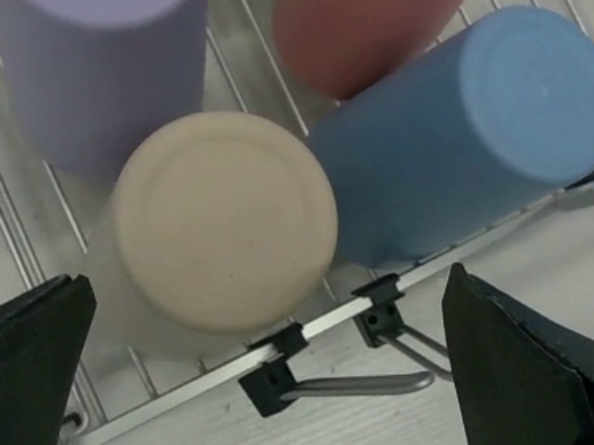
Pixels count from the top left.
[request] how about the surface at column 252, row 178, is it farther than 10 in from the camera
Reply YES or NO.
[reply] NO
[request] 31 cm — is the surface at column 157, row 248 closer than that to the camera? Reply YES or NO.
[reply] YES
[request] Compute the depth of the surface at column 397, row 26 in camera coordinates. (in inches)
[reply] Roughly 9.8 in.
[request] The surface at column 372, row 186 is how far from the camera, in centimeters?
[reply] Somewhere near 24.6 cm.
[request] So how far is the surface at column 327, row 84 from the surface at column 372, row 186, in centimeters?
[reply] I get 8.0 cm.
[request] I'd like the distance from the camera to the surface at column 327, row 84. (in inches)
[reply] About 12.0 in.
